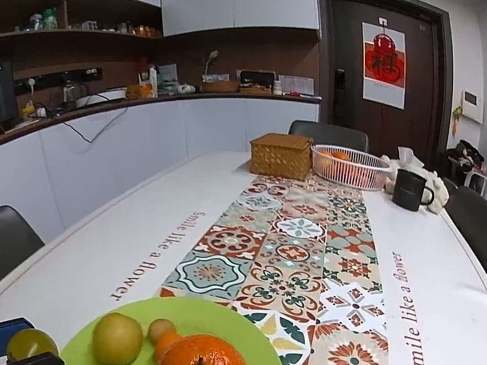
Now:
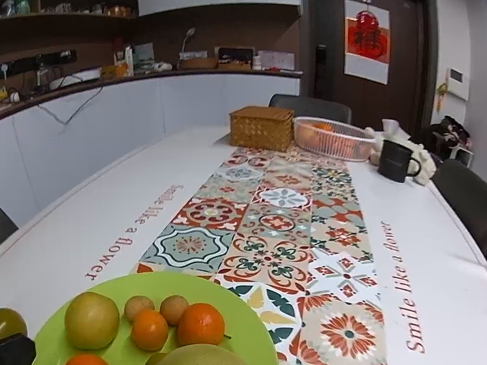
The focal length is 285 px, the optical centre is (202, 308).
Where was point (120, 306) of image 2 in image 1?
[144, 328]
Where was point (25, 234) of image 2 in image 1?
[52, 250]
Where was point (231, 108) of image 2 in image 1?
[252, 136]
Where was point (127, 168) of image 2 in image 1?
[151, 191]
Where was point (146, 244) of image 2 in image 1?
[168, 269]
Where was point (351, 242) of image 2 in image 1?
[361, 273]
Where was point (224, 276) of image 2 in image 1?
[241, 303]
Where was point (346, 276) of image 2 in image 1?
[355, 305]
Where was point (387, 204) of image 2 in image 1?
[400, 234]
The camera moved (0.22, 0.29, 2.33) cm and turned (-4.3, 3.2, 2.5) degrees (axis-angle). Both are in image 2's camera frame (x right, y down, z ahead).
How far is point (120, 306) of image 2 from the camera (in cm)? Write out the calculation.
Match in image 1: (144, 328)
Lens distortion: small
Without the rotation = (144, 328) rotated by (4.3, -3.2, -2.5) degrees = (128, 310)
Disparity in x = 128 - 120 = 8 px, too small to triangulate
Estimated depth ≈ 26.7 cm
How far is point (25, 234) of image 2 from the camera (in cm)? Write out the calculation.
Match in image 1: (52, 250)
Lens distortion: too large to triangulate
Estimated depth ≈ 41.9 cm
